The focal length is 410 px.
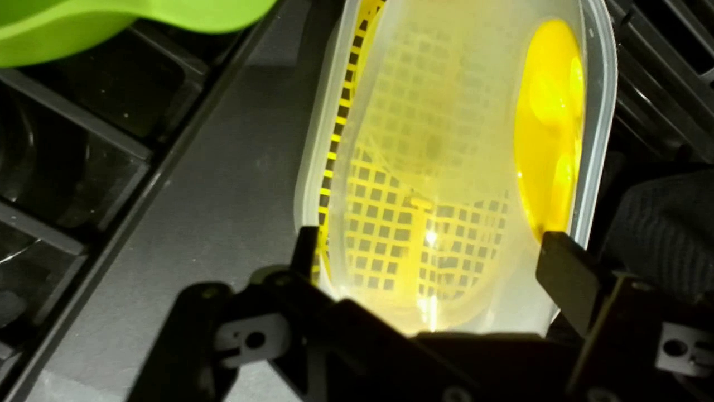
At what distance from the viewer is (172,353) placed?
8.6cm

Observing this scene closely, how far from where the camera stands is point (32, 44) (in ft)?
0.44

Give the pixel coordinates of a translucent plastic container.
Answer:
[312,167]

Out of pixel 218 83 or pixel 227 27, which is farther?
pixel 218 83

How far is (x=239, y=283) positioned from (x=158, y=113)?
0.11 meters

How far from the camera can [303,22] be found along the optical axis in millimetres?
256

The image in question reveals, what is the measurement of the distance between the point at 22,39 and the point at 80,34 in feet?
0.07

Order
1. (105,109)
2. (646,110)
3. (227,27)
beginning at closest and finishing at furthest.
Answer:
(227,27) → (105,109) → (646,110)

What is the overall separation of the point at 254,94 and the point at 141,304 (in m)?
0.14

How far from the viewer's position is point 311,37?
0.847 ft

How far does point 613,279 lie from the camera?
128mm

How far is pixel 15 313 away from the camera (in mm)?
216

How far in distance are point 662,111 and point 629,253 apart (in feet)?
0.50

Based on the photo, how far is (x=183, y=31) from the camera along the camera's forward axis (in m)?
0.23

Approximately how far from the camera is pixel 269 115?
0.823ft

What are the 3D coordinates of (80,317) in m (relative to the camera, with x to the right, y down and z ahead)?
(-0.149, 0.063, 0.220)

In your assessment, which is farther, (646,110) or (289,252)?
(646,110)

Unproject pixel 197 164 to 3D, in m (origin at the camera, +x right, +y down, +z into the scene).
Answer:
(-0.092, -0.021, 0.237)
